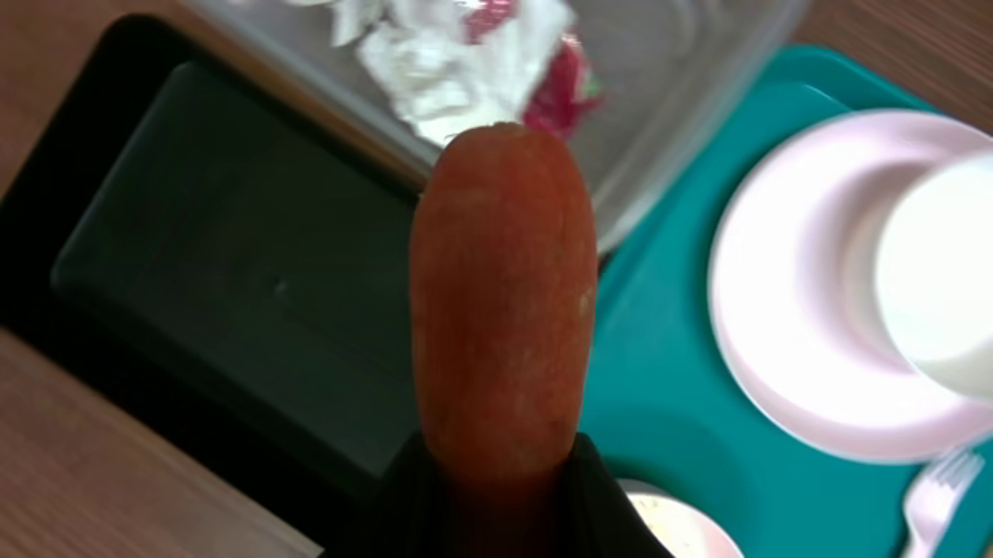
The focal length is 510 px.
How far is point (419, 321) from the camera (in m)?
0.075
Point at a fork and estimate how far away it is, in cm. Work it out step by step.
Pixel: (939, 487)
Endpoints: (908, 488), (953, 513)
Size in pixels = √((953 − 908)² + (513 − 488)²) = 51 px
Physical size ≈ 2.8 cm
Depth = focal length × physical size / size in pixels = 510 × 2.8 / 51 = 28.0 cm
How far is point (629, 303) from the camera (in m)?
0.294
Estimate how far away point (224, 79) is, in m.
0.299
